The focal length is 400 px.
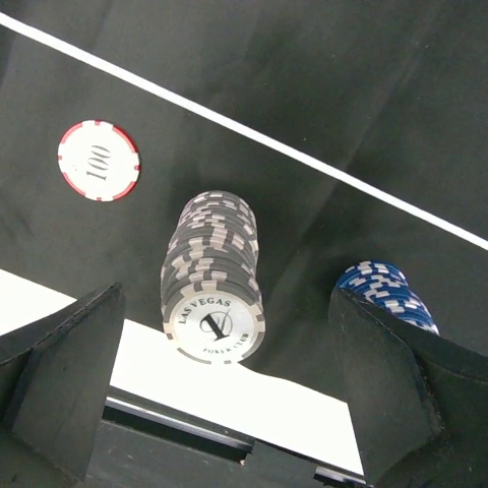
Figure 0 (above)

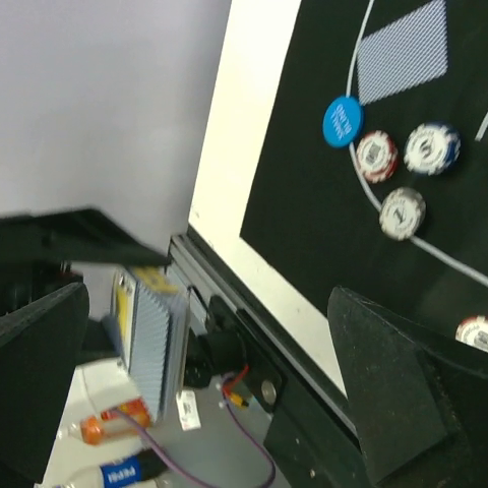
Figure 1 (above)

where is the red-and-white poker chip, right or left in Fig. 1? right
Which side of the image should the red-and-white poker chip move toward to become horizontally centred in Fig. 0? right
